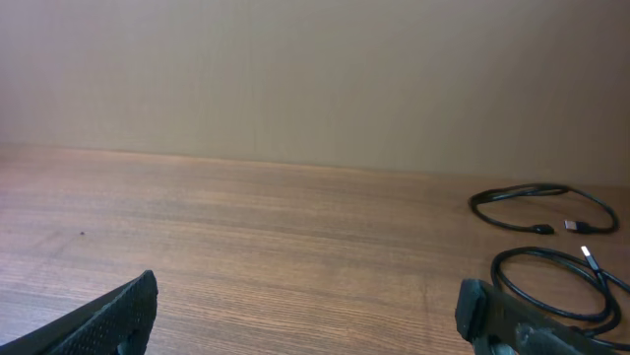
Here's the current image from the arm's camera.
The distance between the lens and the surface at (437, 135) is 23 inches.
The camera is separated from the surface at (15, 210) by 19 inches.
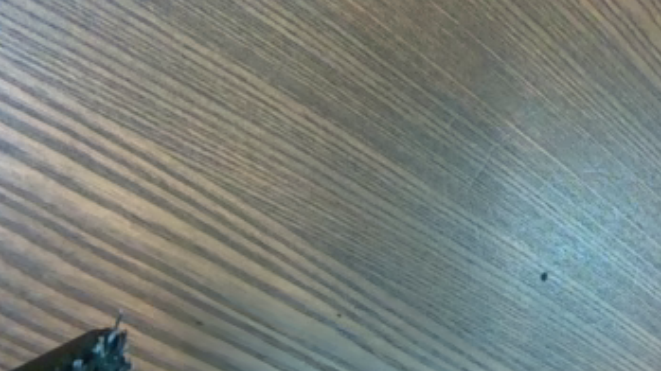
The distance between the lens and the surface at (360, 52) is 7 inches.
The camera is separated from the surface at (514, 328) by 10 inches.
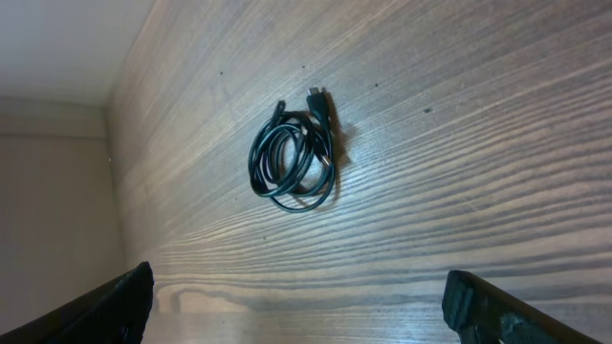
The distance between the lens and the surface at (321, 148) is 13 inches.
The camera is separated from the surface at (262, 168) by 17 inches.
